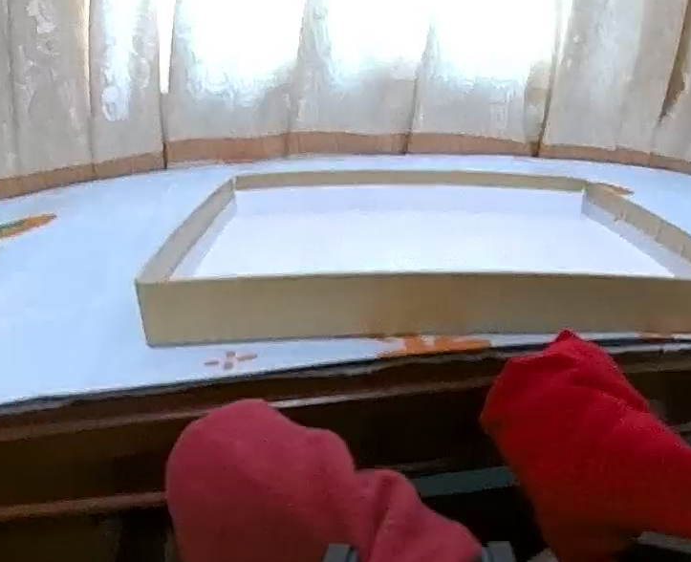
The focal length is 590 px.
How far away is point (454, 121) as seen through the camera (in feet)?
2.449

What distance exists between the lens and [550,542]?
0.148 metres

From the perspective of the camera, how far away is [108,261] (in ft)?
1.204

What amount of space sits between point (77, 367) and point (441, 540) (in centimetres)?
17.7

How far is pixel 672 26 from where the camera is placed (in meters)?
0.694

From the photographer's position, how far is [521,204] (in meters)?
0.460

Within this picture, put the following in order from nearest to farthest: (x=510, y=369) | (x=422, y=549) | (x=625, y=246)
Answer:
(x=422, y=549) → (x=510, y=369) → (x=625, y=246)

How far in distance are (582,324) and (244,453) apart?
163 millimetres

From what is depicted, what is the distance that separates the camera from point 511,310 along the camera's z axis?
0.774ft

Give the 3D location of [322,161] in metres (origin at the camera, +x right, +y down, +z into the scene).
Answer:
(-0.030, -0.148, 0.708)

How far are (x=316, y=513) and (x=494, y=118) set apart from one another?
2.344ft

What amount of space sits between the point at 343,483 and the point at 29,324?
0.224 metres

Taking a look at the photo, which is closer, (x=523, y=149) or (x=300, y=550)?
(x=300, y=550)

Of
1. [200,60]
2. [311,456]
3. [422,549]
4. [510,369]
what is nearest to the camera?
[422,549]

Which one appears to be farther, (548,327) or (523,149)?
(523,149)

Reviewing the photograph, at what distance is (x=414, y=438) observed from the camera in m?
0.223

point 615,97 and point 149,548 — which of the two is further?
point 615,97

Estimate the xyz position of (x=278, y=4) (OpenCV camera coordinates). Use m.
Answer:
(-0.087, -0.338, 0.650)

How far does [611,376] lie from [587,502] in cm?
4.3

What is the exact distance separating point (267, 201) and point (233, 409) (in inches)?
12.76

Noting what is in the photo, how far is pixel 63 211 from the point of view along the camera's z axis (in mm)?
542

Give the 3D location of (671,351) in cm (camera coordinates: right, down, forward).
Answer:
(14.7, 2.6, 23.4)

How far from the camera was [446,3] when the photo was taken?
673 millimetres
